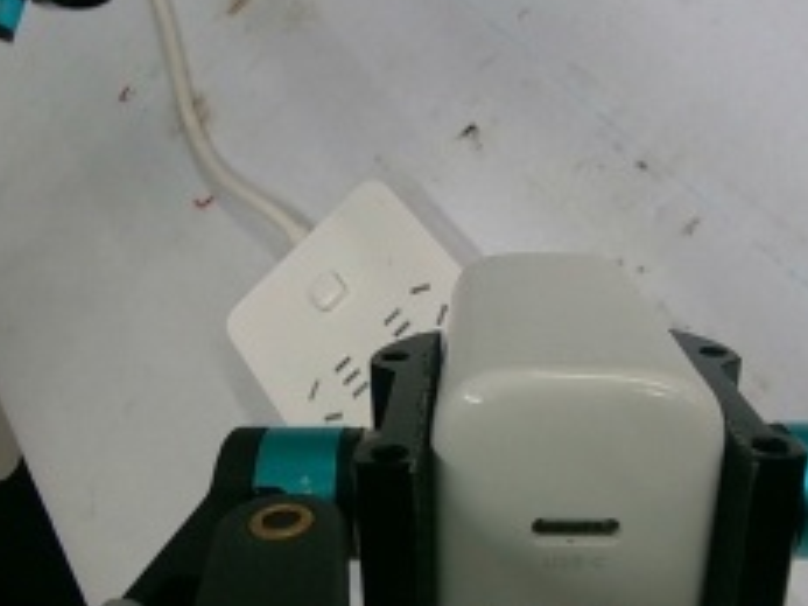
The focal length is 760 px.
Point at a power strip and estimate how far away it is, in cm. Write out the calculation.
Pixel: (358, 288)
Opposite edges: (269, 397), (430, 236)
Size in the image = √((430 - 269)² + (397 - 236)²) = 228 px
Real size ≈ 8.5 cm
Distance = focal length × real size / size in the image = 760 × 8.5 / 228 = 28.3 cm
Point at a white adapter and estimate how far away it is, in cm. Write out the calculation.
Pixel: (578, 436)
Opposite edges: (438, 511), (711, 511)
Size in the image = 711 - 438 = 273 px
Real size ≈ 2.9 cm
Distance = focal length × real size / size in the image = 760 × 2.9 / 273 = 8.1 cm
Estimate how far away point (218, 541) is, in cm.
6.7
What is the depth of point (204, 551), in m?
0.074
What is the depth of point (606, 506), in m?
0.079
